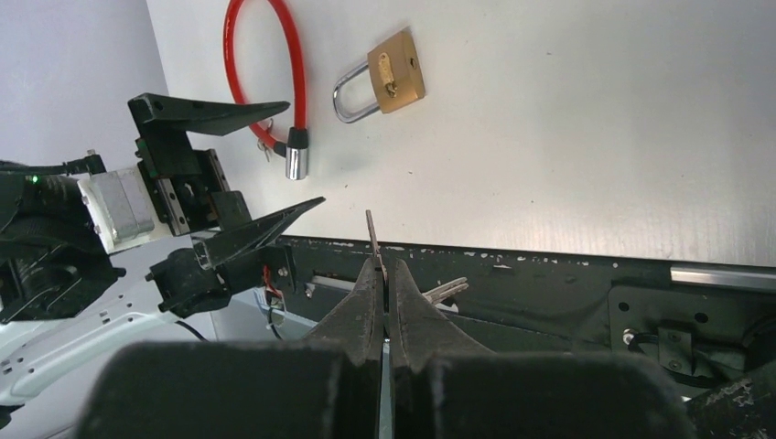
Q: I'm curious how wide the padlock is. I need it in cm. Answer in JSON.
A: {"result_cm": 5.2}
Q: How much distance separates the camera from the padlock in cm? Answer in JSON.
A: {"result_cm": 33.6}
